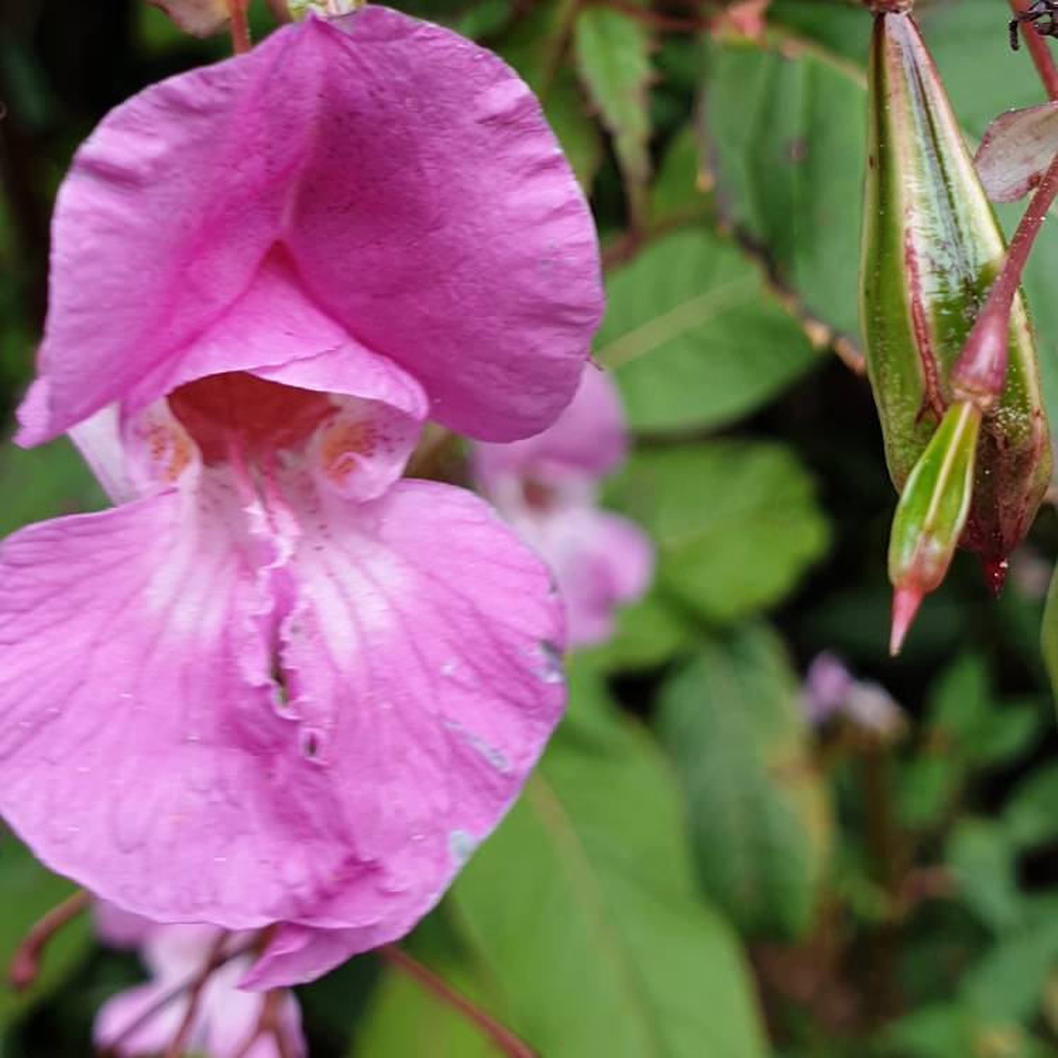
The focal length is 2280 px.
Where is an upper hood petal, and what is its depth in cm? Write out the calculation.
Position in the image: (343, 215)
Edge pixels: (55, 223), (588, 223)
Apparent size = 588 - 55 = 533 px
Actual size ≈ 2.3 cm
Distance = focal length * actual size / apparent size = 2280 * 2.3 / 533 = 9.8 cm
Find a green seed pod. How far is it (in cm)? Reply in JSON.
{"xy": [931, 512], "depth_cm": 8.7}
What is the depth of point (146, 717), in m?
0.10
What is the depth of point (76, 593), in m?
0.10
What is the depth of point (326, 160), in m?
0.10
